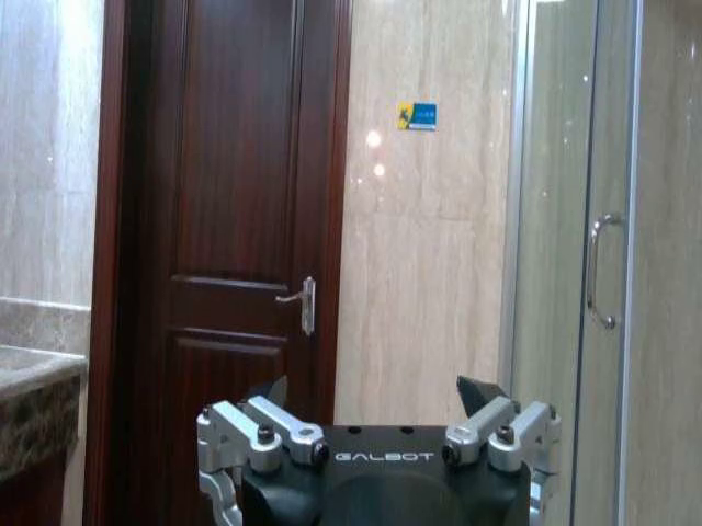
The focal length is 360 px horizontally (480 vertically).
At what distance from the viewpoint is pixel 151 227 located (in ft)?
3.940

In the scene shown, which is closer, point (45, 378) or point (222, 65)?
point (45, 378)

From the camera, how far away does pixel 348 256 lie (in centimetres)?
107.2

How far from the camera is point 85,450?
3.585 feet

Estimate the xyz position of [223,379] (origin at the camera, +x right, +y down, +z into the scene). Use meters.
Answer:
(-0.439, 0.277, 1.173)

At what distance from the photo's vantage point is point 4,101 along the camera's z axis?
1.157 metres

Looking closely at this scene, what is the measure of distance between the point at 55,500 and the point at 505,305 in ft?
4.647

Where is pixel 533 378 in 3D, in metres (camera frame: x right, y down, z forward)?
(0.478, 0.223, 0.956)

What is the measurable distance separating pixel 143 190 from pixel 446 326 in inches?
41.41

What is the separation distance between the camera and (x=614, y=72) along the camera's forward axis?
0.645 m

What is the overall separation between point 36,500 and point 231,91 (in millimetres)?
1095

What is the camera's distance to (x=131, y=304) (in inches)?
46.14

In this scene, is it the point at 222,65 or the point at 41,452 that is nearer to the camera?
the point at 41,452

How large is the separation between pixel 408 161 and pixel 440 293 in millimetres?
310

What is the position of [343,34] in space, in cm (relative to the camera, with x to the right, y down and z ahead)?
(-3.7, -53.2, 107.8)

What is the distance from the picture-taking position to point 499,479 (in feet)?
0.398

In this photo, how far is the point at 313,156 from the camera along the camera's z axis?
1177 mm

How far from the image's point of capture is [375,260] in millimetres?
1067

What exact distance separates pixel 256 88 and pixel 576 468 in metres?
1.175

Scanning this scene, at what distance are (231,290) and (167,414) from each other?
38.2cm
